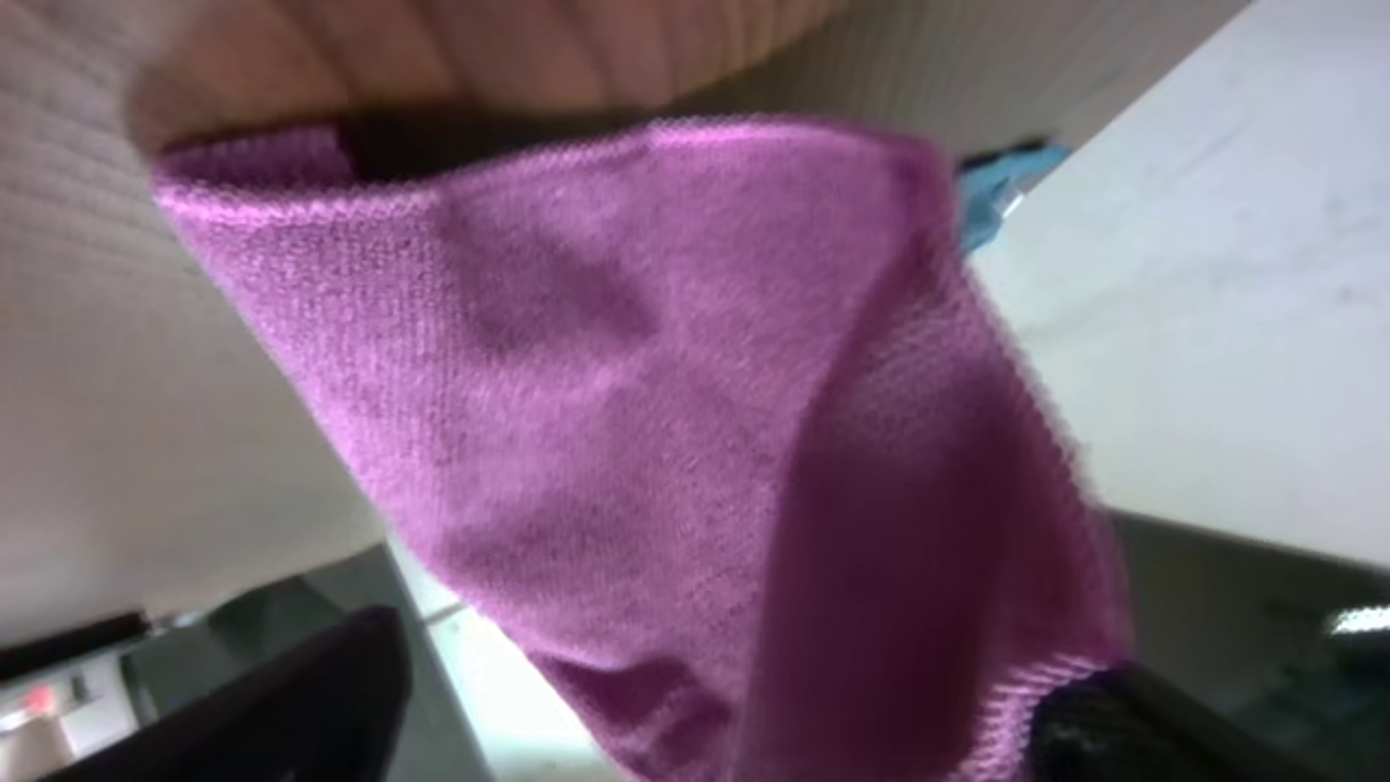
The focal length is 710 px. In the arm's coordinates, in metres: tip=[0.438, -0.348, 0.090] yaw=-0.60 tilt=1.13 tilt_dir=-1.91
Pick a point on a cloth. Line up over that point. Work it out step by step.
Cloth: at (654, 463)
Spot straight below the gripper: (383, 44)
Gap right in the image: about 0.000 m
Gap up in the image: about -0.082 m
Image right, in the arm's axes = (cos(yaw), sin(yaw)) = (cos(-0.60), sin(-0.60)) = (0.825, -0.565)
Image up, in the arm's axes = (-sin(yaw), cos(yaw)) = (0.565, 0.825)
Move = gap right * image right + gap up * image up = 0.000 * (0.825, -0.565) + (-0.082) * (0.565, 0.825) = (-0.046, -0.068) m
Goal = tip + move = (0.438, -0.348) + (-0.046, -0.068) = (0.392, -0.416) m
Distance to move = sqrt((-0.046)^2 + (-0.068)^2) = 0.082 m
Lined up to begin with (within 0.02 m)? 0.082 >= 0.02, so no
